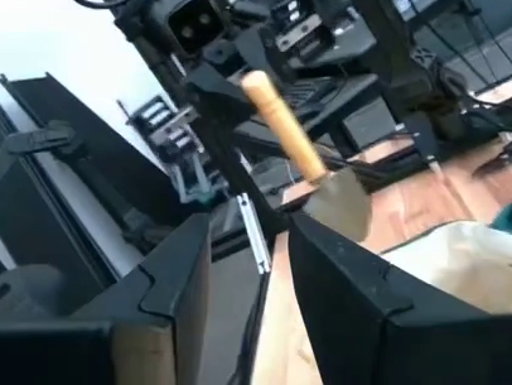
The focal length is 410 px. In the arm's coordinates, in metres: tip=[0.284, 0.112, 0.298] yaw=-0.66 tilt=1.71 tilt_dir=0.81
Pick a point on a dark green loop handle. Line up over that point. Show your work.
Dark green loop handle: at (507, 222)
Spot straight below the gripper: below the picture
Offset right in the picture ≈ 0.133 m
Offset up in the picture ≈ 0.183 m
Picture right, in the arm's axes = (cos(yaw), sin(yaw)) = (cos(-0.66), sin(-0.66)) = (0.790, -0.613)
Picture up, in the arm's axes = (-sin(yaw), cos(yaw)) = (0.613, 0.790)
Move = offset right × picture right + offset up × picture up = 0.133 × (0.790, -0.613) + 0.183 × (0.613, 0.790) = (0.217, 0.063) m
Goal = tip + move = (0.284, 0.112) + (0.217, 0.063) = (0.501, 0.175) m
Length of the move = √(0.217² + 0.063²) = 0.226 m
Lined up already (within 0.02 m)? 0.226 ≥ 0.02, so no
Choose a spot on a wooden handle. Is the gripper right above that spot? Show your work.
Wooden handle: at (278, 115)
Spot straight below the gripper: below the picture
Offset right in the picture ≈ 0.034 m
Offset up in the picture ≈ 0.177 m
Picture right, in the arm's axes = (cos(yaw), sin(yaw)) = (cos(-0.66), sin(-0.66)) = (0.790, -0.613)
Picture up, in the arm's axes = (-sin(yaw), cos(yaw)) = (0.613, 0.790)
Move = offset right × picture right + offset up × picture up = 0.034 × (0.790, -0.613) + 0.177 × (0.613, 0.790) = (0.135, 0.119) m
Goal = tip + move = (0.284, 0.112) + (0.135, 0.119) = (0.419, 0.231) m
Length of the move = √(0.135² + 0.119²) = 0.180 m
Lined up (within 0.02 m)? 0.180 ≥ 0.02, so no
